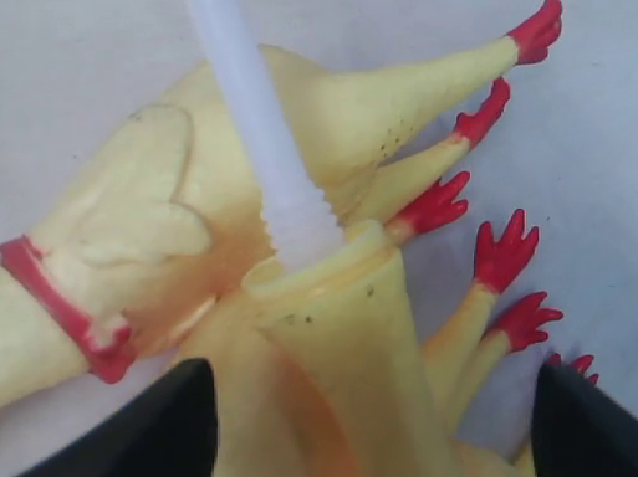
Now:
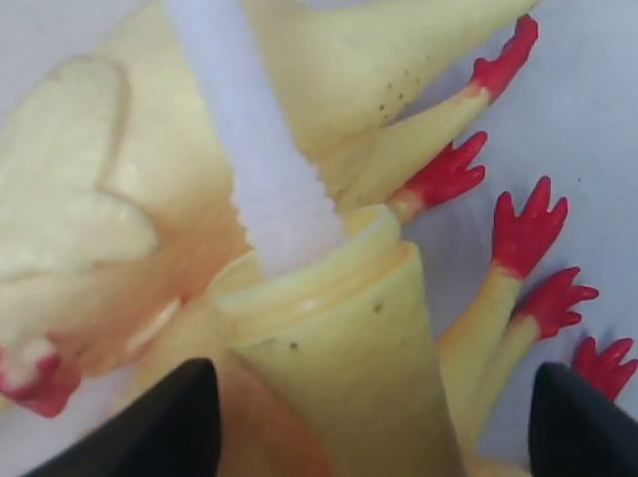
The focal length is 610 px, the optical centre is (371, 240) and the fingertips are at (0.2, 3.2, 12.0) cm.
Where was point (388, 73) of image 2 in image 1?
[388, 121]
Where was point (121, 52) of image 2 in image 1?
[184, 101]
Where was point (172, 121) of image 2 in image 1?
[225, 153]
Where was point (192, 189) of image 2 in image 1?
[238, 204]
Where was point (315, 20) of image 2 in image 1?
[331, 81]
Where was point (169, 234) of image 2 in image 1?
[220, 237]
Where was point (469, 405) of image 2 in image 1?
[448, 403]
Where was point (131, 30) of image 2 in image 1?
[192, 85]
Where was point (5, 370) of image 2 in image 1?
[93, 335]
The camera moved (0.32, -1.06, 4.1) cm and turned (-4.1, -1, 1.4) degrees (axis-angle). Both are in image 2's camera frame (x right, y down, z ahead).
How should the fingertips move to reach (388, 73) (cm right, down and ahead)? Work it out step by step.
Same point in image 1: (388, 121)
Lens distortion: small
Without the rotation = (388, 121) rotated by (4.1, 1, -1.4) degrees = (396, 74)
Parallax in x = 396 - 388 = 8 px, too small to triangulate
Depth ~ 14.7 cm
Right of the camera = (x - centre x) * depth / focal length = (388 - 371) * 14.7 / 610 = 0.4 cm
Down from the camera = (y - centre y) * depth / focal length = (73 - 240) * 14.7 / 610 = -4.0 cm
Offset = (right, down, depth) - fingertips = (0.4, -4.0, 14.7) - (0.2, 3.2, 12.0) = (0.2, -7.2, 2.7) cm
Would closing now pinch that exact spot? no
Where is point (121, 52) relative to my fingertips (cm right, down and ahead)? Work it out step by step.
Same point in image 1: (184, 101)
Lens distortion: small
Without the rotation = (184, 101) rotated by (4.1, 1, -1.4) degrees = (188, 60)
Parallax in x = 188 - 121 = 67 px
Pixels from centre = 188 - 371 = -183 px
Depth = (focal length * move right - pixels from centre * move ahead) / parallax = (610 * 0.32 - (-183) * 4.1) / 67 = (195.2 - (-750.3)) / 67 = 945.5 / 67 = 14.1 cm
Right of the camera = (x - centre x) * depth / focal length = (121 - 371) * 14.1 / 610 = -5.8 cm
Down from the camera = (y - centre y) * depth / focal length = (52 - 240) * 14.1 / 610 = -4.3 cm
Offset = (right, down, depth) - fingertips = (-5.8, -4.3, 14.1) - (0.2, 3.2, 12.0) = (-6.0, -7.5, 2.1) cm
Would closing now pinch that exact spot? no
